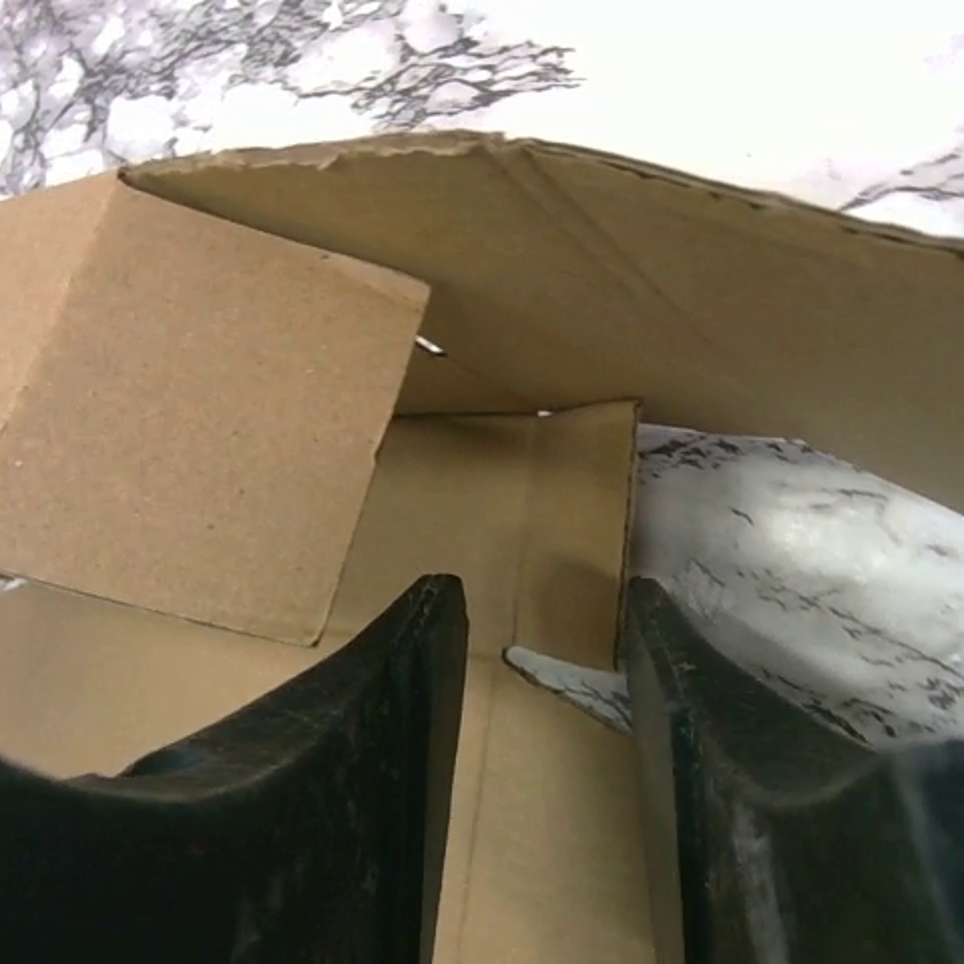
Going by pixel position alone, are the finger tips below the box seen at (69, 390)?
Yes.

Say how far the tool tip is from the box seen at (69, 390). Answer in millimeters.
Around 79 mm, I'd say.

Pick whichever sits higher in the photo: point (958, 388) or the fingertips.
In the photo, point (958, 388) appears higher than the fingertips.

